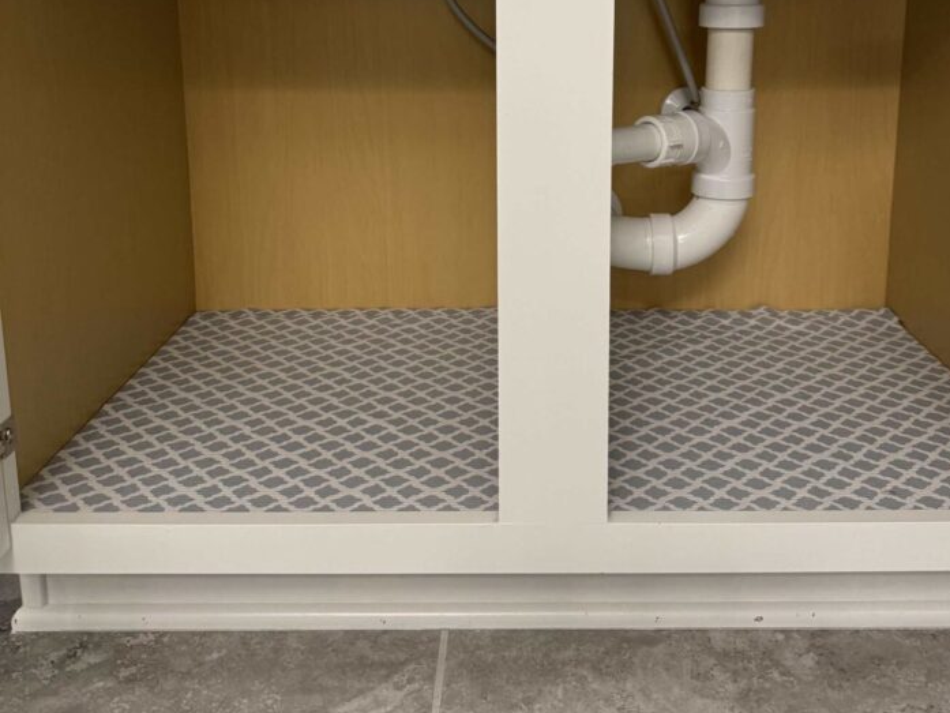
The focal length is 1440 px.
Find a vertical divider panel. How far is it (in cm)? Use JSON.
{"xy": [558, 143], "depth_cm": 103.1}
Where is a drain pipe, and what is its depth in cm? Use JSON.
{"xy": [709, 120], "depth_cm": 132.7}
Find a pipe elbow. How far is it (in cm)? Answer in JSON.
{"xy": [675, 235], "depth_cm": 133.3}
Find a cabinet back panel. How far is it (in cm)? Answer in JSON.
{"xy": [415, 90], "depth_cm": 148.8}
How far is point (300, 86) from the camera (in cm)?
148.9
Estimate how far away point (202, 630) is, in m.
1.105
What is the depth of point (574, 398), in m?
1.058
